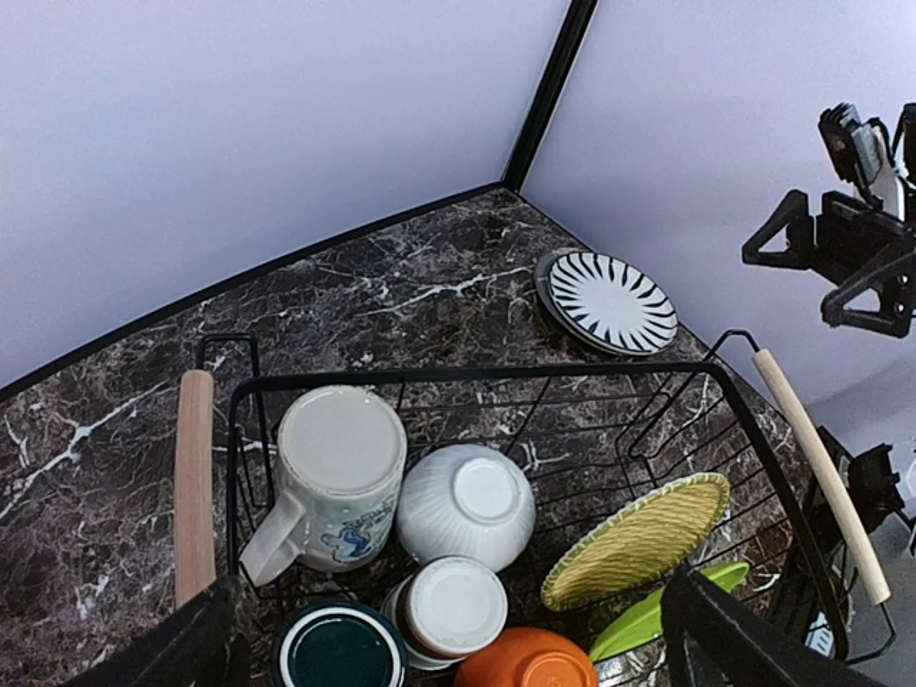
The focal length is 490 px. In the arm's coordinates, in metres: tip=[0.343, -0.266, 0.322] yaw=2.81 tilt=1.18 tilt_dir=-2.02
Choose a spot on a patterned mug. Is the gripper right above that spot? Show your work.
Patterned mug: at (341, 440)
Spot straight below the gripper: (362, 673)
Offset right in the picture ≈ -0.027 m
Offset up in the picture ≈ 0.122 m
Picture right, in the arm's axes = (cos(yaw), sin(yaw)) = (cos(2.81), sin(2.81)) = (-0.946, 0.326)
Picture up, in the arm's axes = (-sin(yaw), cos(yaw)) = (-0.326, -0.946)
Move = offset right · picture right + offset up · picture up = -0.027 · (-0.946, 0.326) + 0.122 · (-0.326, -0.946) = (-0.014, -0.124) m
Target = tip + move = (0.343, -0.266) + (-0.014, -0.124) = (0.329, -0.390) m
Length of the move = √((-0.014)² + (-0.124)²) = 0.125 m
Lined up (within 0.02 m)? 0.125 ≥ 0.02, so no
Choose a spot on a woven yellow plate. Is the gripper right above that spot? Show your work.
Woven yellow plate: at (653, 533)
Spot straight below the gripper: (362, 673)
Offset right in the picture ≈ 0.235 m
Offset up in the picture ≈ 0.113 m
Picture right, in the arm's axes = (cos(yaw), sin(yaw)) = (cos(2.81), sin(2.81)) = (-0.946, 0.326)
Picture up, in the arm's axes = (-sin(yaw), cos(yaw)) = (-0.326, -0.946)
Move = offset right · picture right + offset up · picture up = 0.235 · (-0.946, 0.326) + 0.113 · (-0.326, -0.946) = (-0.259, -0.030) m
Target = tip + move = (0.343, -0.266) + (-0.259, -0.030) = (0.084, -0.296) m
Length of the move = √((-0.259)² + (-0.030)²) = 0.261 m
Lined up (within 0.02 m)? 0.261 ≥ 0.02, so no
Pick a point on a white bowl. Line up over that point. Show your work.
White bowl: at (465, 504)
Spot straight below the gripper: (362, 673)
Offset right in the picture ≈ 0.068 m
Offset up in the picture ≈ 0.128 m
Picture right, in the arm's axes = (cos(yaw), sin(yaw)) = (cos(2.81), sin(2.81)) = (-0.946, 0.326)
Picture up, in the arm's axes = (-sin(yaw), cos(yaw)) = (-0.326, -0.946)
Move = offset right · picture right + offset up · picture up = 0.068 · (-0.946, 0.326) + 0.128 · (-0.326, -0.946) = (-0.106, -0.099) m
Target = tip + move = (0.343, -0.266) + (-0.106, -0.099) = (0.237, -0.365) m
Length of the move = √((-0.106)² + (-0.099)²) = 0.145 m
Lined up to begin with (within 0.02 m)? 0.145 ≥ 0.02, so no
